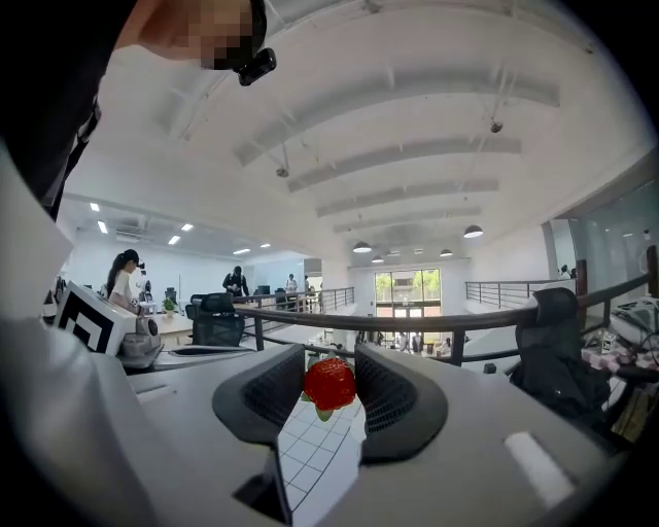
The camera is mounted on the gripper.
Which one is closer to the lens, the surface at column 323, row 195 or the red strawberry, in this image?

the red strawberry

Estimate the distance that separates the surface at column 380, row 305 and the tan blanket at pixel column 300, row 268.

not in this picture

